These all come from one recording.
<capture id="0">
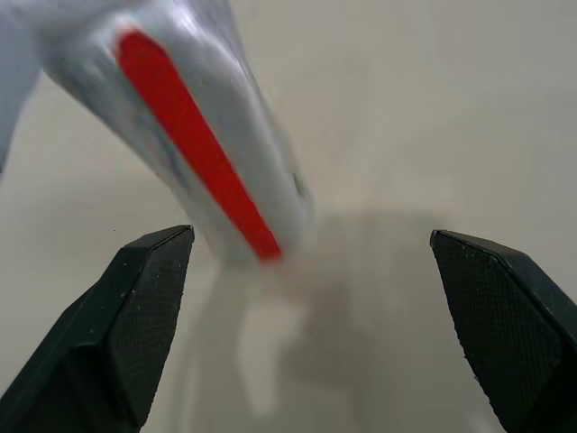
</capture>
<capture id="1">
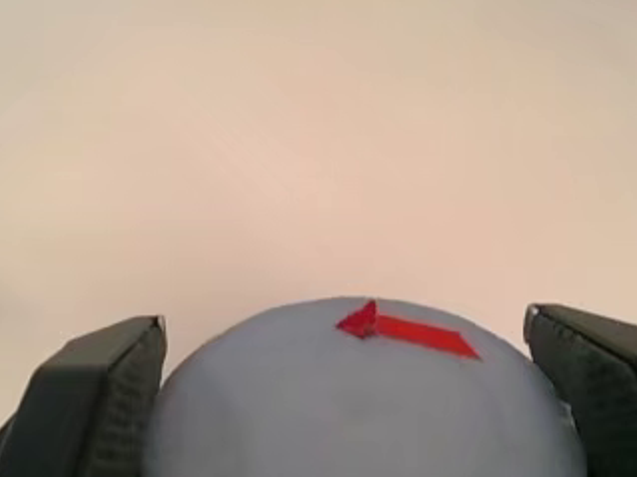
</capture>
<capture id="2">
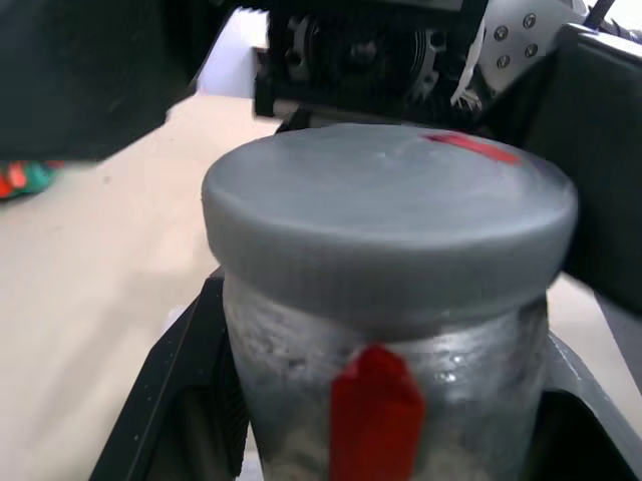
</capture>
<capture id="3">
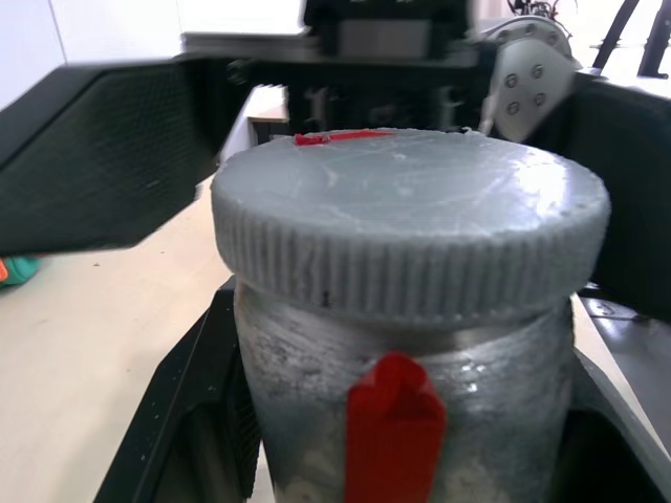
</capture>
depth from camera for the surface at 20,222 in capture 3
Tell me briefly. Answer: Maybe 2.8 inches.
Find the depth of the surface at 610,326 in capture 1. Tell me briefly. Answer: Approximately 3.5 inches.
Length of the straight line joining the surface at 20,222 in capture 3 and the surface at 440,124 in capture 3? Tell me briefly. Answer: Roughly 3.6 inches.
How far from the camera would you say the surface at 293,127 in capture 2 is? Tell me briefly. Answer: Depth: 4.7 inches.
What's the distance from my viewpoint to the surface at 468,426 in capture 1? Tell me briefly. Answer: Roughly 3.1 inches from the viewpoint.
